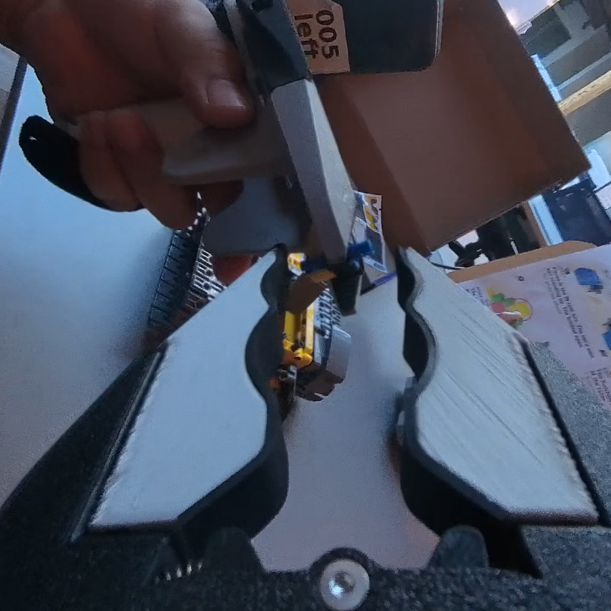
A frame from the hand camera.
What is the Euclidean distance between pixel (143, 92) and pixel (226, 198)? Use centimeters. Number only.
5.7
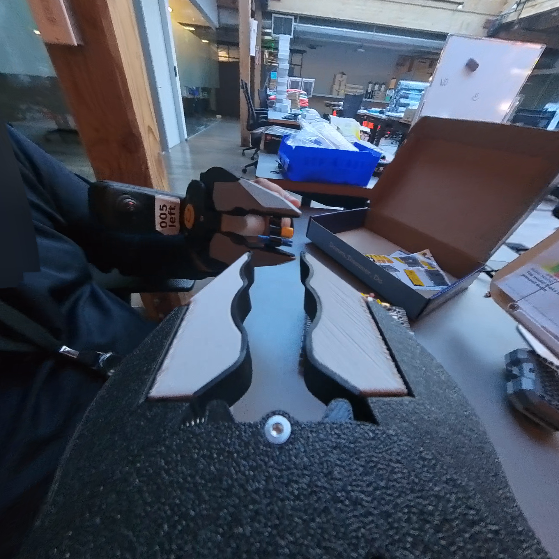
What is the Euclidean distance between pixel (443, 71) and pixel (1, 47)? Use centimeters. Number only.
428.0
